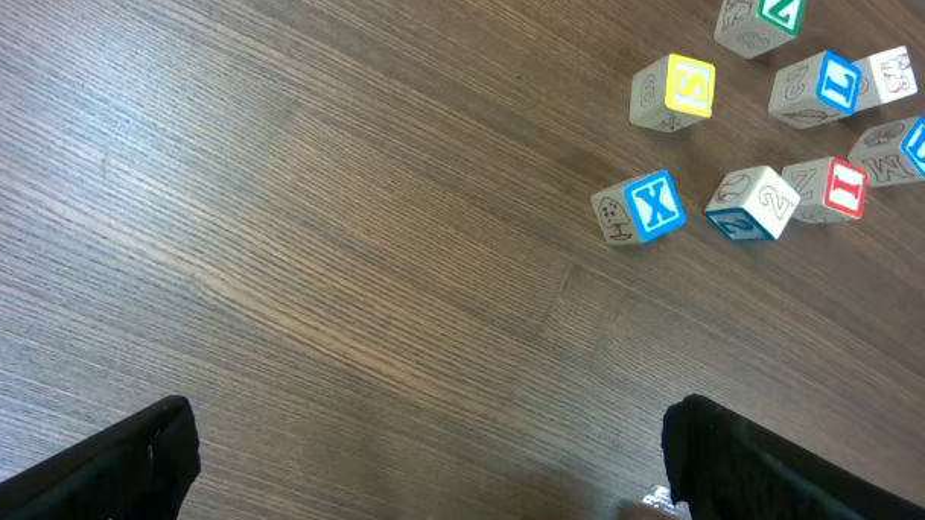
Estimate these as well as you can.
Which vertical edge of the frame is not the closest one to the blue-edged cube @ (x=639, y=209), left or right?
left
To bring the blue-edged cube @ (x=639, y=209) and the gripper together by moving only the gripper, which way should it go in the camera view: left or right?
right
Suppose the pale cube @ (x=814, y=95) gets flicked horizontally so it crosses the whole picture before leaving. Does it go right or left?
left
